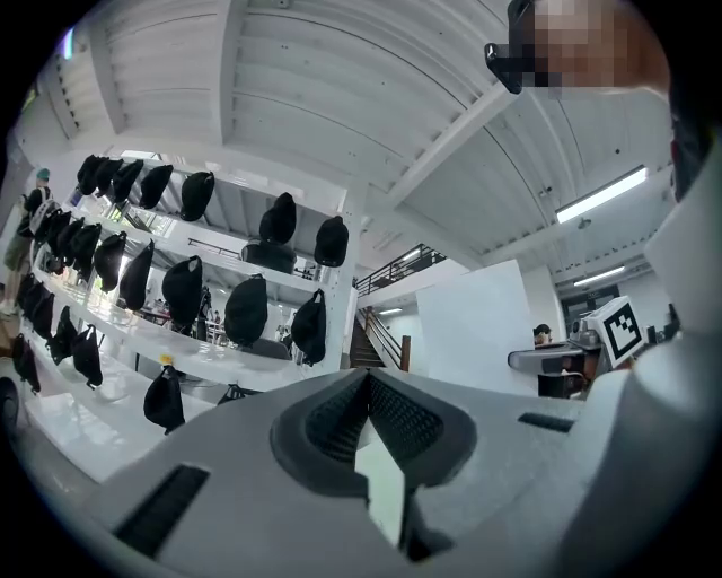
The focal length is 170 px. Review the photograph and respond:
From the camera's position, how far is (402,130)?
1.119 metres

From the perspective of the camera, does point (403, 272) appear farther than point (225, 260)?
Yes

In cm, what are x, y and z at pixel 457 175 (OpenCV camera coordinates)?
(95.7, -111.1, 140.9)

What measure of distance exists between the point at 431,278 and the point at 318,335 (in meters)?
3.513

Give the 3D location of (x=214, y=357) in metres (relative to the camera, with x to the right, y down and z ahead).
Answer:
(-0.672, 0.328, 0.596)

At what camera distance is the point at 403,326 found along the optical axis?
5.030 meters

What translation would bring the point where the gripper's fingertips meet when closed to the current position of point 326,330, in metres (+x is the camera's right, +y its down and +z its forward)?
(-0.149, 0.123, 0.538)

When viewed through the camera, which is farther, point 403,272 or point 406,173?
point 403,272

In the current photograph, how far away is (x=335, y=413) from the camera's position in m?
0.066

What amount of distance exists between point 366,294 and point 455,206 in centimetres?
449.2

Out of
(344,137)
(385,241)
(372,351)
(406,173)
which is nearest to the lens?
(344,137)

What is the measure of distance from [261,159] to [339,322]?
162.4 cm

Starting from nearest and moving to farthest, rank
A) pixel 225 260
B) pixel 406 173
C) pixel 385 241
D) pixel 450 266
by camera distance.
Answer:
pixel 225 260, pixel 406 173, pixel 450 266, pixel 385 241

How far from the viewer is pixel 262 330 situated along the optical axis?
55.4 centimetres

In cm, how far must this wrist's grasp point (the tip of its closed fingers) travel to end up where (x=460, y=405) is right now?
6.5

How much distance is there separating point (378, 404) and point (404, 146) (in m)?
1.809

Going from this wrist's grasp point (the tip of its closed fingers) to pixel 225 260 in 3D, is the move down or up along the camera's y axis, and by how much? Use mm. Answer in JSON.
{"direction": "up", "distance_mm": 152}

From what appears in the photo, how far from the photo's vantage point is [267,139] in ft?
3.986

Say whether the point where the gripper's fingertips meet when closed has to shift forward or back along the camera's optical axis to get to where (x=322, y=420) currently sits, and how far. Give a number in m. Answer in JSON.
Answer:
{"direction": "back", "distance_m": 0.052}

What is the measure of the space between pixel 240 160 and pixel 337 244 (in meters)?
1.529

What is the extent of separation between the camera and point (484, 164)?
1.209 metres

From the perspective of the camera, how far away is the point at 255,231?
1055mm

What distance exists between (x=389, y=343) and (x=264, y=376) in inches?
155.95

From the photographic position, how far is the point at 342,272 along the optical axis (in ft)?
4.160

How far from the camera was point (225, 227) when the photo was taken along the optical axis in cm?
102.3

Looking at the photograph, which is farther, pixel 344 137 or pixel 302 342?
pixel 344 137

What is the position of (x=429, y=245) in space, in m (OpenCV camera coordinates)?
(0.902, -0.541, 2.181)
